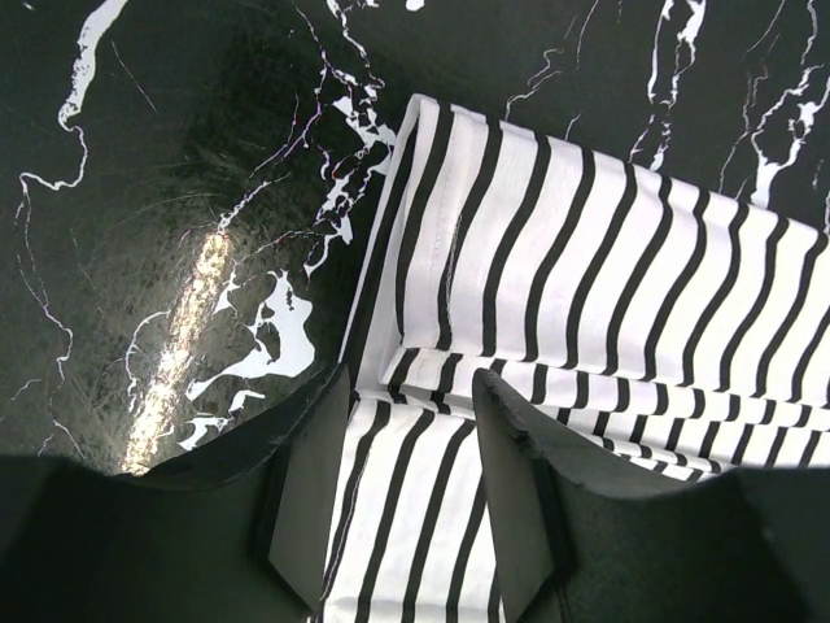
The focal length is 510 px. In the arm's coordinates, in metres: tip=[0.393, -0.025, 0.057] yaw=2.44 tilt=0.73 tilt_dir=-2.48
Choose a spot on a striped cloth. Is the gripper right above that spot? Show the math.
Striped cloth: at (652, 308)
Spot straight below the gripper: (393, 355)
Error right in the picture ≈ 0.109 m
Error up in the picture ≈ 0.015 m
Picture right, in the arm's axes = (cos(yaw), sin(yaw)) = (cos(2.44), sin(2.44)) = (-0.764, 0.645)
Picture up, in the arm's axes = (-sin(yaw), cos(yaw)) = (-0.645, -0.764)
Move = error right × picture right + error up × picture up = 0.109 × (-0.764, 0.645) + 0.015 × (-0.645, -0.764) = (-0.093, 0.059) m
Goal = tip + move = (0.393, -0.025) + (-0.093, 0.059) = (0.300, 0.034) m
Length of the move = √((-0.093)² + 0.059²) = 0.110 m
Lined up (within 0.02 m)? 0.110 ≥ 0.02, so no
